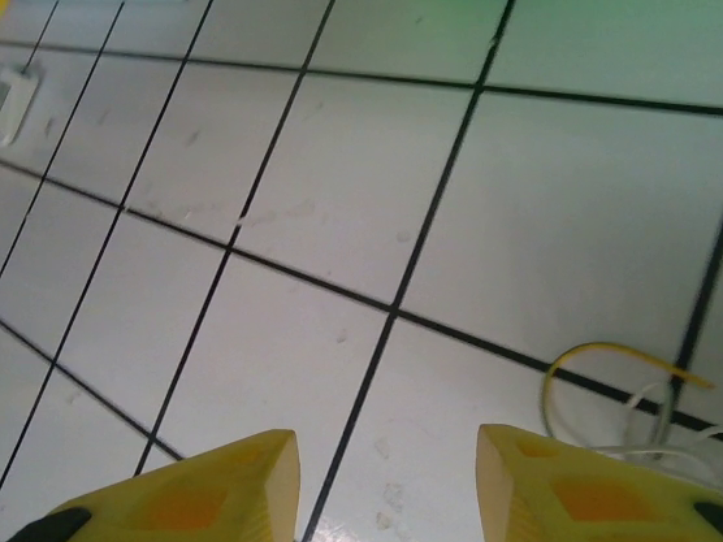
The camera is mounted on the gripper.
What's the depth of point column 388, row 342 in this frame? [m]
roughly 0.205 m
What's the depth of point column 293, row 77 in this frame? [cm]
roughly 26.9 cm
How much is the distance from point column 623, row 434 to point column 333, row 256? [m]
roughly 0.131 m
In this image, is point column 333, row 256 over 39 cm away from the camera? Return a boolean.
false
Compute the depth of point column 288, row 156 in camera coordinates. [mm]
roughly 256 mm
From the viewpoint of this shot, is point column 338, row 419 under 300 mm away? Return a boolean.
true
